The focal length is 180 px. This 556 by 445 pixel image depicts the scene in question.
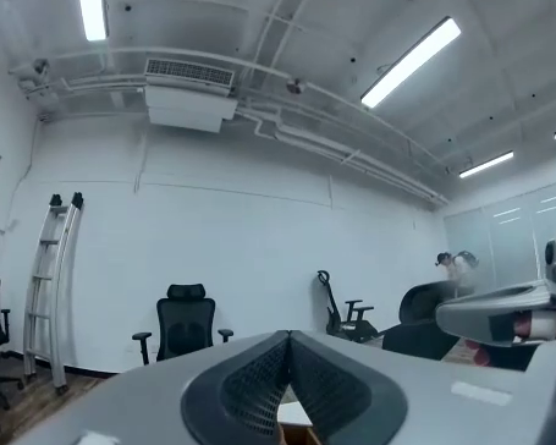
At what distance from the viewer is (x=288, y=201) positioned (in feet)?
25.04

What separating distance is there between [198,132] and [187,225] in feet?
13.06

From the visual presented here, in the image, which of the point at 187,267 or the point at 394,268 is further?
the point at 394,268

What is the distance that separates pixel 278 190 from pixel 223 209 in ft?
7.84

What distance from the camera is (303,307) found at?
633.5 centimetres

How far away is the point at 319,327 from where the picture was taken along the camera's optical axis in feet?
20.51

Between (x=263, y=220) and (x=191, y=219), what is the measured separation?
2.55 metres

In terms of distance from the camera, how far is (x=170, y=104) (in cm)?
523.4

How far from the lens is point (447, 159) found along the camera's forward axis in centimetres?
1021.2

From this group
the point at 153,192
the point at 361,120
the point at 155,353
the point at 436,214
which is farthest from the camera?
the point at 436,214

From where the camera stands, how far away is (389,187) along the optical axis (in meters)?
10.81

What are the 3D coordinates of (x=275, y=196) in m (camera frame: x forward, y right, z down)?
(7.459, -0.099, -1.061)

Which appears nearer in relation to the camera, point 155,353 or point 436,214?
point 155,353

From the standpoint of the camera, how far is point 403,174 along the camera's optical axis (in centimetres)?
871.2

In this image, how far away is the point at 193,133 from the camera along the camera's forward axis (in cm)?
702.6

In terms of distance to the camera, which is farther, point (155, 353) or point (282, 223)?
point (282, 223)

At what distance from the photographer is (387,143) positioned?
8904mm

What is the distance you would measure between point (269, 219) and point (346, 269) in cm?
401.7

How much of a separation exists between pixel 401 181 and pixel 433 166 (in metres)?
5.04

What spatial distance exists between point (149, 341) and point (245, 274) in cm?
373.8

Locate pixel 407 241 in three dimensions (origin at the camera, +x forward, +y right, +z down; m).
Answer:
(10.044, 8.123, 0.993)

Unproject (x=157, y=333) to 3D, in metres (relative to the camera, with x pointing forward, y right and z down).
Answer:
(4.449, -3.742, 3.208)

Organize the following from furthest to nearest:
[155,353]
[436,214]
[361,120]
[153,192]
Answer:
[436,214], [361,120], [153,192], [155,353]
